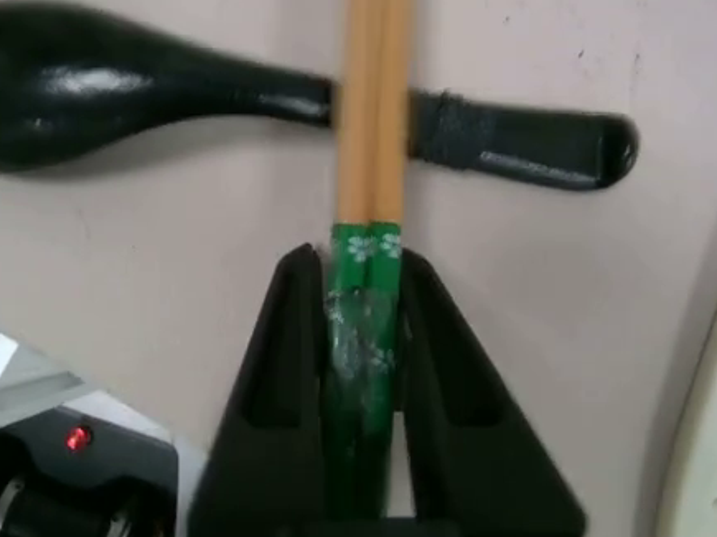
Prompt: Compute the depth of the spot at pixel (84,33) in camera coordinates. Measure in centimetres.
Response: 10.1 centimetres

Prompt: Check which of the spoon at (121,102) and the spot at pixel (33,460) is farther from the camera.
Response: the spot at pixel (33,460)

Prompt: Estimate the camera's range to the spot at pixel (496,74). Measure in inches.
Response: 5.2 inches

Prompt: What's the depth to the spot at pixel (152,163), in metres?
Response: 0.122 metres

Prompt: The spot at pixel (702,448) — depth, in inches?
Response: 5.0 inches

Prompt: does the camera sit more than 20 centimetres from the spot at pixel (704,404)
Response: nope

